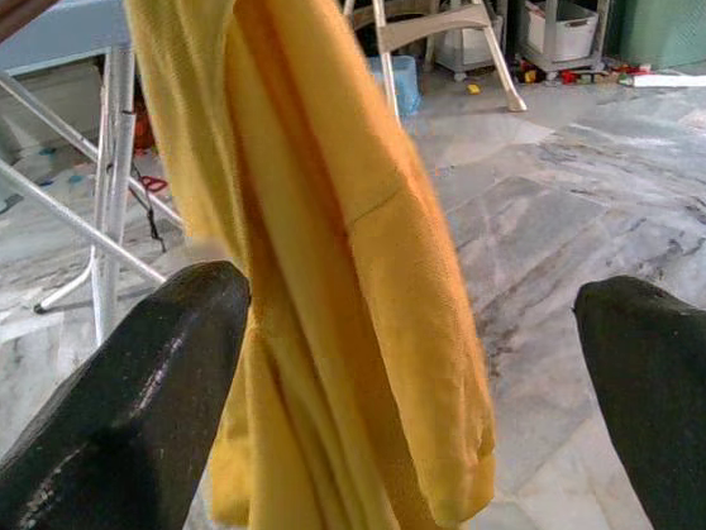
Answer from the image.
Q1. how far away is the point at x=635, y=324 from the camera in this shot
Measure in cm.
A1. roughly 8.1 cm

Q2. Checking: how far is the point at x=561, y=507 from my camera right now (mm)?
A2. roughly 831 mm

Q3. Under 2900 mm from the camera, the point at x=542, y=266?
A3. yes

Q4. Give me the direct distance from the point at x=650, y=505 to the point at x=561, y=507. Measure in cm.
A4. roughly 88.7 cm

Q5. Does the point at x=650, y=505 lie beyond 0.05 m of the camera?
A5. yes

